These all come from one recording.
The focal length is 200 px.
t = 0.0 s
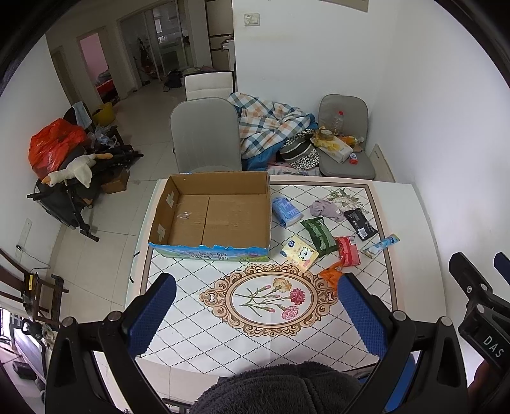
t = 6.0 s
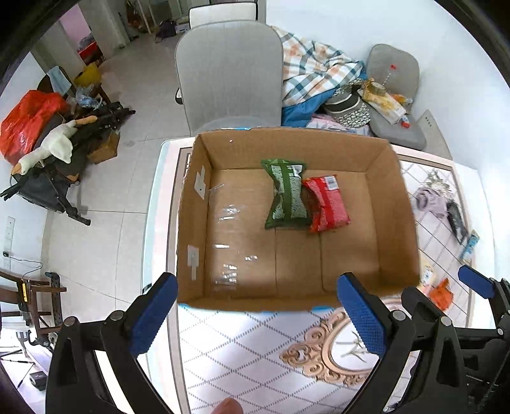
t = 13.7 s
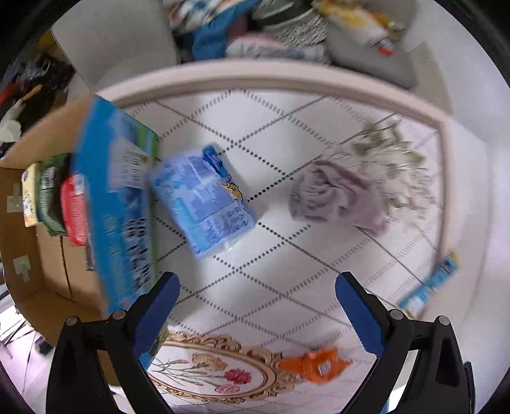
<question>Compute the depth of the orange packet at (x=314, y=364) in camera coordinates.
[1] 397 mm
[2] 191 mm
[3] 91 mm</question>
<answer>[2]</answer>
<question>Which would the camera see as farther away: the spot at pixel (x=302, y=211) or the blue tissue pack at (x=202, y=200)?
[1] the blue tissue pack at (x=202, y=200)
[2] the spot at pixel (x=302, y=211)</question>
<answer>[2]</answer>
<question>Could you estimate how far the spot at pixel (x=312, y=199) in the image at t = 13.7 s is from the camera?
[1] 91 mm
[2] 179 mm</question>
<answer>[2]</answer>
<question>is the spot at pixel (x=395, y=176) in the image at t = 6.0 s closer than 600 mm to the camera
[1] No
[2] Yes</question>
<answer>[2]</answer>
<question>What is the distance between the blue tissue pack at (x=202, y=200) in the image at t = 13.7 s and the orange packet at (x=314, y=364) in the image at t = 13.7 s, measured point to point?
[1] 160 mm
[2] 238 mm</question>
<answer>[2]</answer>
